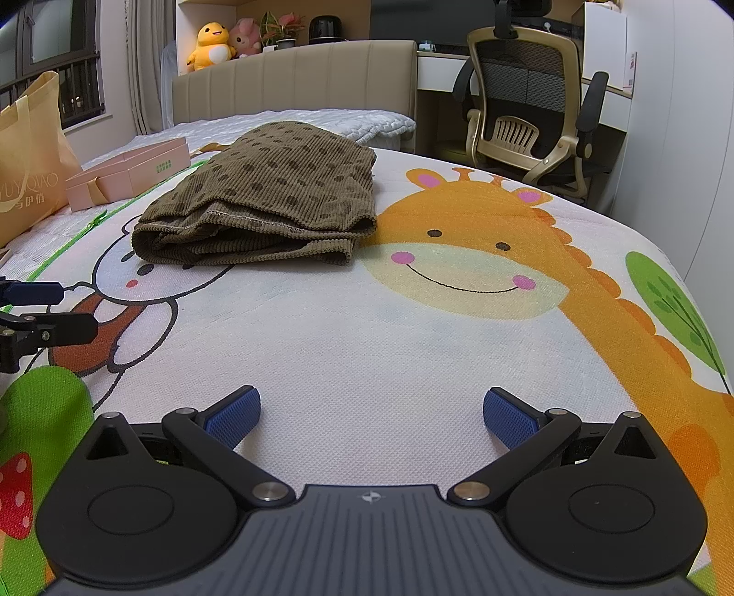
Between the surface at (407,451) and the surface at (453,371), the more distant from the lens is the surface at (453,371).
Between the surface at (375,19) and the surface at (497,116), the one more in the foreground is the surface at (497,116).
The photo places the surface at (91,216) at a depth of 16.1 inches.
